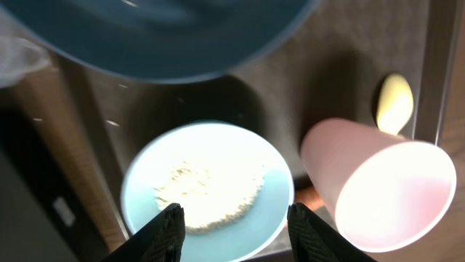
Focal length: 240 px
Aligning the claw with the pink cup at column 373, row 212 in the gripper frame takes 3.9 inches right and 2.0 inches down.
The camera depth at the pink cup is 6.5 inches.
